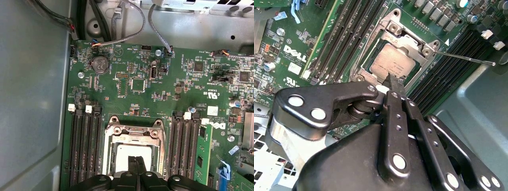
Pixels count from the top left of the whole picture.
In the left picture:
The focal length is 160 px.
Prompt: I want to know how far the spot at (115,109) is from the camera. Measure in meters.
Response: 0.198 meters

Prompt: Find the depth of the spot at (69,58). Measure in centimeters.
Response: 19.9 centimeters

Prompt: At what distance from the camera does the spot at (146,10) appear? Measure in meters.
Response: 0.211 meters

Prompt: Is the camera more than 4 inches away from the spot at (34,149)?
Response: Yes

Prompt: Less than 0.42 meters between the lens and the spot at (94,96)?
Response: Yes

